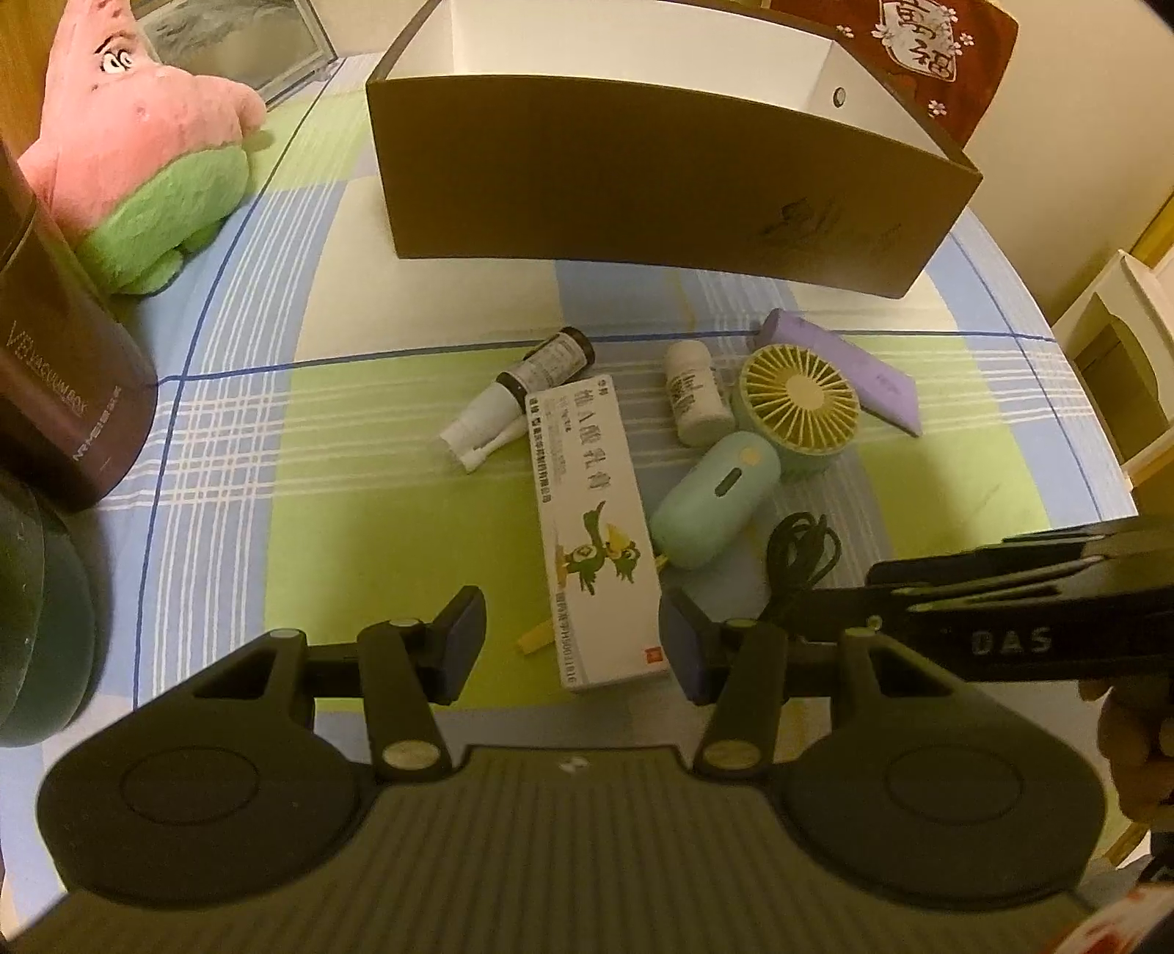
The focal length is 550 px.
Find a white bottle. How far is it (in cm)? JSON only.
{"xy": [689, 397], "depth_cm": 24.4}
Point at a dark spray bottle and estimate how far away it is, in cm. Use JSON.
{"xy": [538, 371], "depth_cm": 24.5}
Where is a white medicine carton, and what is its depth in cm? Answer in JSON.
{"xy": [591, 529], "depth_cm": 19.8}
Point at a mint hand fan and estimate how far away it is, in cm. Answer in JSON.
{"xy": [796, 401], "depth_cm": 23.5}
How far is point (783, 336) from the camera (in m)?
0.26
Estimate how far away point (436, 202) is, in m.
0.26
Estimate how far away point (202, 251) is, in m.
0.29
